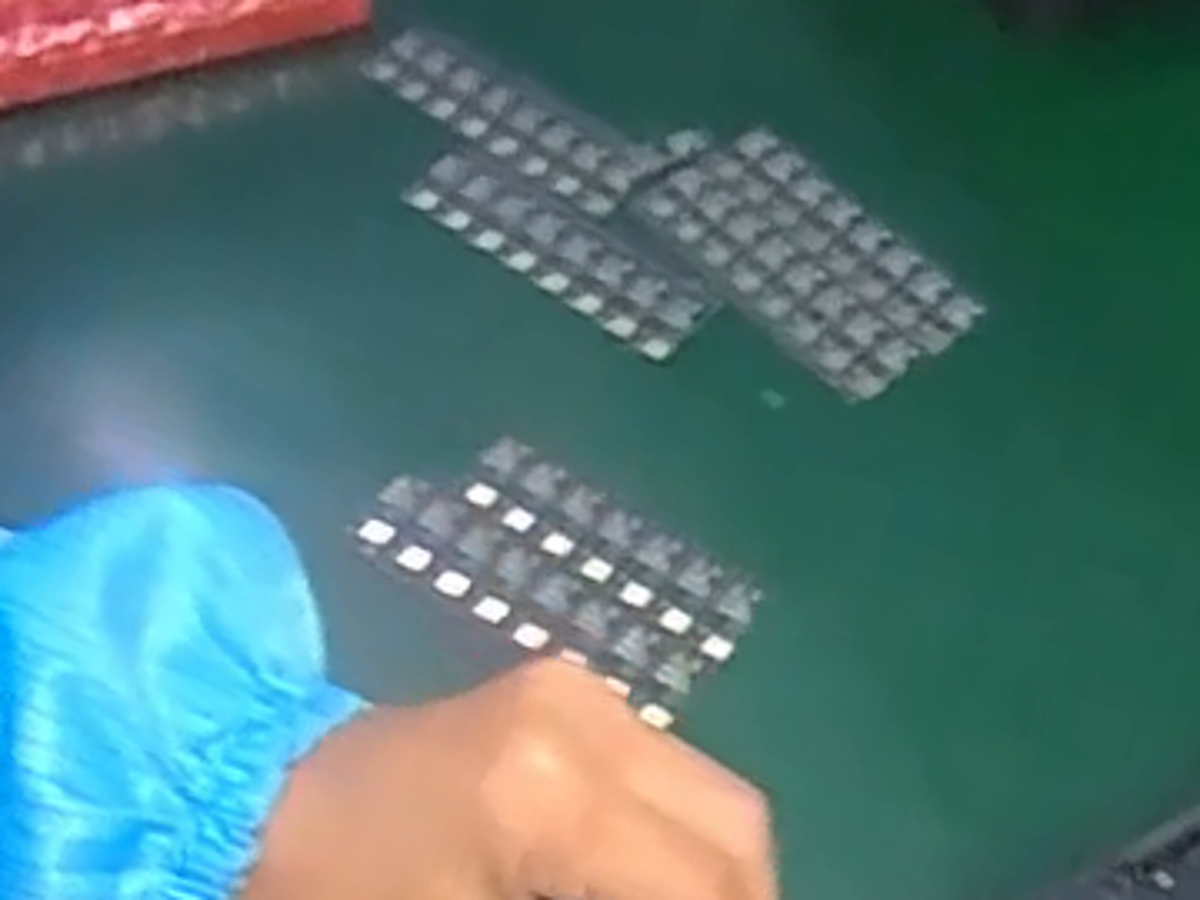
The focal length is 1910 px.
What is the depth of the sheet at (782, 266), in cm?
53.7
